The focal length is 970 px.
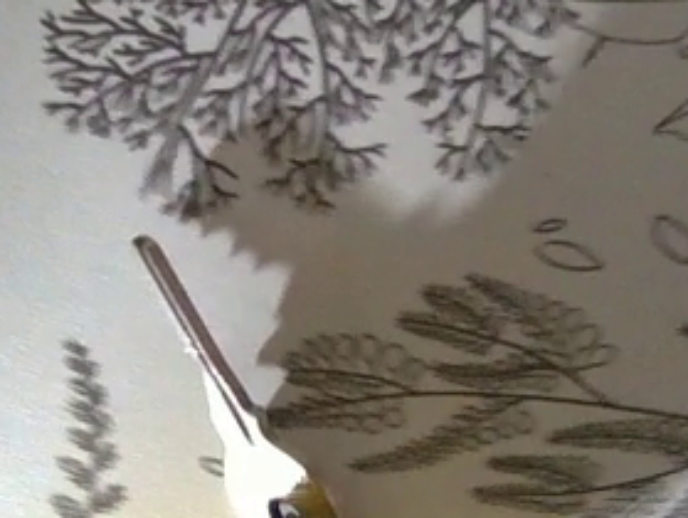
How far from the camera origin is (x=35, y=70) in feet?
0.285

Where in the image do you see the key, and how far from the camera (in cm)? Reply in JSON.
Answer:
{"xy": [208, 368], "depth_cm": 9.3}

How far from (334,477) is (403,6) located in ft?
0.150

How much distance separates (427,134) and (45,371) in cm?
4.3

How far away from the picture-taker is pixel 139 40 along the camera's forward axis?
87 mm

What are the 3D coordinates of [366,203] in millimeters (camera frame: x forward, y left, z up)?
(91, -2, 5)

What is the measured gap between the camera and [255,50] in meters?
0.088

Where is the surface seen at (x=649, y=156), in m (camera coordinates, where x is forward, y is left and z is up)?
(0.091, -0.029, 0.010)

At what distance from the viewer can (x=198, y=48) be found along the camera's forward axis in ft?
0.287

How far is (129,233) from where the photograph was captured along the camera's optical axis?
90 mm

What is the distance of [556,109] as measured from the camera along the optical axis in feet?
0.295

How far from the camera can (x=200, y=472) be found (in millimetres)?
95

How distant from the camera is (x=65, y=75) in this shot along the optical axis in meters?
0.087

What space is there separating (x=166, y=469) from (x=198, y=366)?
1.1 cm

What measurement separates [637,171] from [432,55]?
22 millimetres
